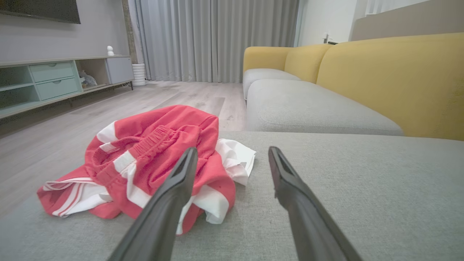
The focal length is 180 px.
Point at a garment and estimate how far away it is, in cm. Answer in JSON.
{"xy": [136, 149], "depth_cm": 18.8}
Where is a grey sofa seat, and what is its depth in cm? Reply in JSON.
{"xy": [384, 180], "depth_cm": 26.4}
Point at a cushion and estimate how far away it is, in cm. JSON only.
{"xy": [292, 106], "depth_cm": 72.6}
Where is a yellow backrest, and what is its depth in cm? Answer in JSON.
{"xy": [398, 73], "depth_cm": 73.0}
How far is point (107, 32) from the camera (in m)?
2.524
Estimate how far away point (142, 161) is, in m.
0.187
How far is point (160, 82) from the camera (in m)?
3.486
